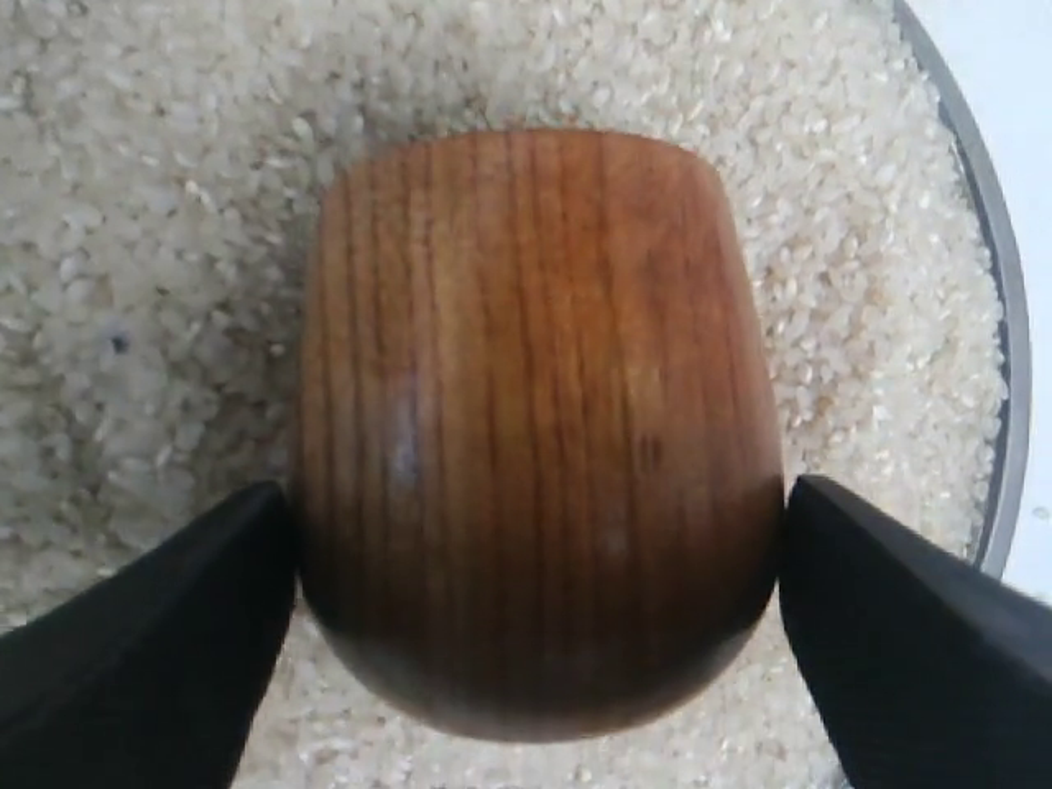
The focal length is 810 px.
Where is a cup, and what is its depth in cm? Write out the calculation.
Position in the image: (535, 426)
Edges: (539, 129), (539, 740)
Size in pixels = 740 - 129 = 611 px
Actual size ≈ 7.4 cm
Depth = focal length * actual size / size in pixels = 810 * 7.4 / 611 = 9.8 cm
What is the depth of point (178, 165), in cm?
12.9
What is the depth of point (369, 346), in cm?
9.6
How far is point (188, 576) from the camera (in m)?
0.087
